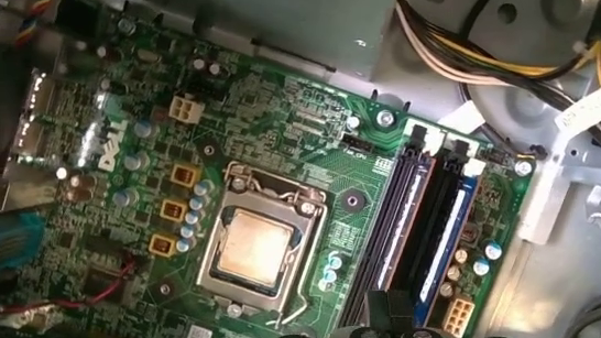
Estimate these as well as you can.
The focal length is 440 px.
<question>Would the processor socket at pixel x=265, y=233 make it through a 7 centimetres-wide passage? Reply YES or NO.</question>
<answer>YES</answer>
